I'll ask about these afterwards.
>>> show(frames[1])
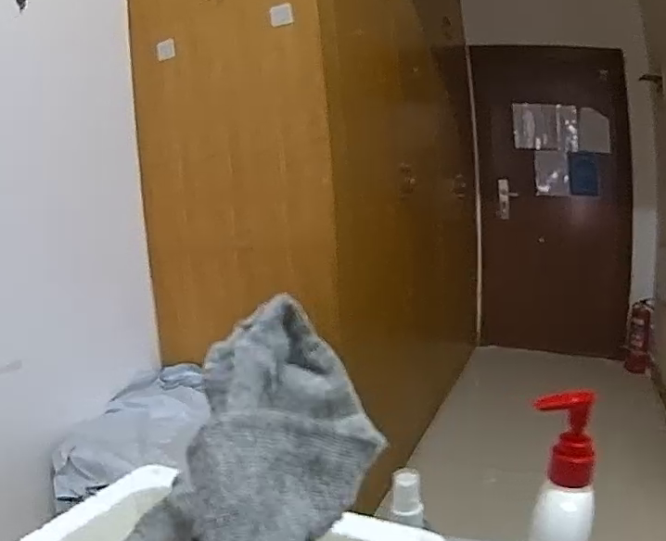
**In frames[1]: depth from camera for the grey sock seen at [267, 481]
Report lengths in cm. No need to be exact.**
~10 centimetres

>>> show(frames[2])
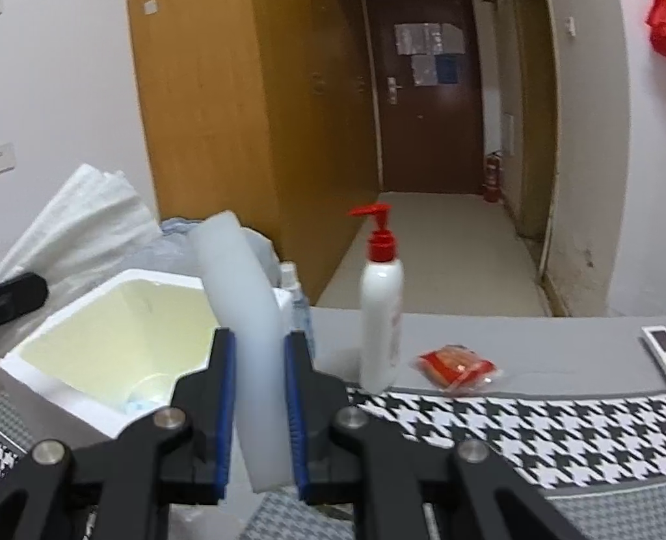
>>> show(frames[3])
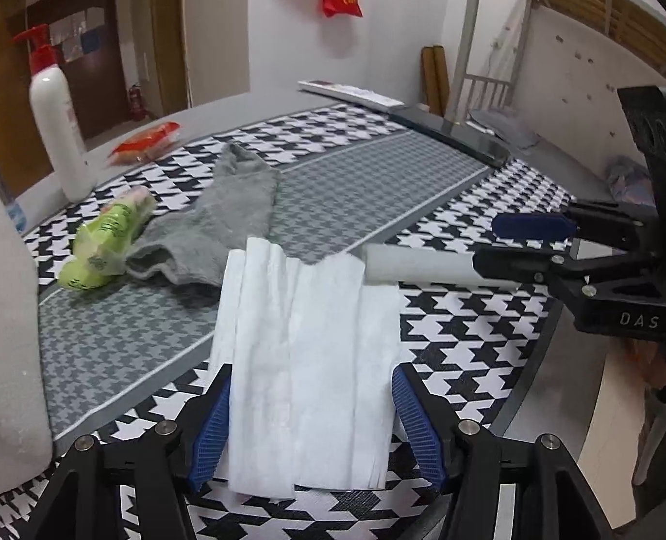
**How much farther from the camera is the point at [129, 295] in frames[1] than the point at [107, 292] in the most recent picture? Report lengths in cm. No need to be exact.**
141 centimetres

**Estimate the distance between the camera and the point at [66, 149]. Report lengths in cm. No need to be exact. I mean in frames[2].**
~111 centimetres

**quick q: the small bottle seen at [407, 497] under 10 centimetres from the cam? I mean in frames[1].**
nope

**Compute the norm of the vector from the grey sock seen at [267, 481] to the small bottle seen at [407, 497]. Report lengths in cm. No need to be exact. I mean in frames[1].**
~27 centimetres

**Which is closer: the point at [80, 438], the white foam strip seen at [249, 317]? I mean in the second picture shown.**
the white foam strip seen at [249, 317]

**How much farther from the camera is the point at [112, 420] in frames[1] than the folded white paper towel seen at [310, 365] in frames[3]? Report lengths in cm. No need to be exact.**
123 centimetres

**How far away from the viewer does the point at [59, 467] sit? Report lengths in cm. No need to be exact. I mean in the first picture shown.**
~119 centimetres

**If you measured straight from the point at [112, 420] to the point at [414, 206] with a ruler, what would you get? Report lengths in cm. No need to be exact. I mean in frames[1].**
~135 centimetres

